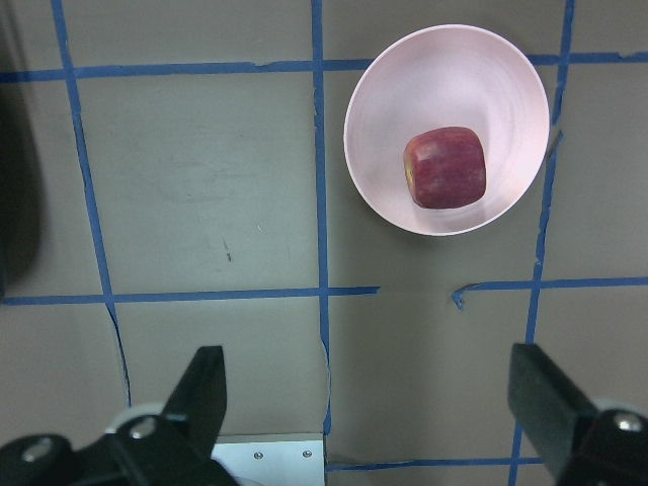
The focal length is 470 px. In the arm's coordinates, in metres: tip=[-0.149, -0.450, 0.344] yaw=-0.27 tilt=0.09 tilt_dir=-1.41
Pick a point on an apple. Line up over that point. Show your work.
Apple: pixel (444, 167)
Going straight down, the gripper lands at: (337, 184)
Gap right in the picture ~ 0.091 m
Gap up in the picture ~ 0.025 m
Picture right, in the arm's axes = (cos(yaw), sin(yaw)) = (cos(-0.27), sin(-0.27)) = (0.964, -0.267)
Picture up, in the arm's axes = (-sin(yaw), cos(yaw)) = (0.267, 0.964)
Move = gap right * picture right + gap up * picture up = 0.091 * (0.964, -0.267) + 0.025 * (0.267, 0.964) = (0.094, 0.000) m
Target = tip + move = (-0.149, -0.450) + (0.094, 0.000) = (-0.055, -0.450) m
Length of the move = sqrt(0.094**2 + 0.000**2) = 0.094 m
Already lined up (within 0.02 m)? 0.094 >= 0.02, so no
